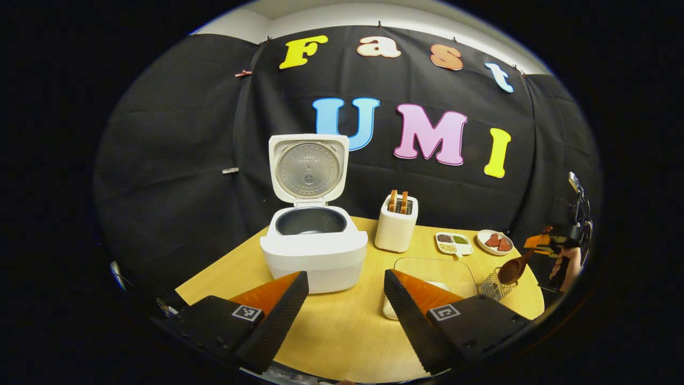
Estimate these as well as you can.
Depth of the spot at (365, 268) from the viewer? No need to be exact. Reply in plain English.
It's 0.48 m away.
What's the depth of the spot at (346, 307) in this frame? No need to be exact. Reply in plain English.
Looks like 0.33 m.
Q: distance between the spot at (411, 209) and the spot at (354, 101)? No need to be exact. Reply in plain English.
About 0.59 m.
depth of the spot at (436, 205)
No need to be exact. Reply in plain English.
I'd say 0.72 m.
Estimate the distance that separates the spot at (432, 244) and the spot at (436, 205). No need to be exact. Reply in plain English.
I get 0.23 m.
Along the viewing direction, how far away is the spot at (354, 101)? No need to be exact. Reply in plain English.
Its depth is about 0.68 m.
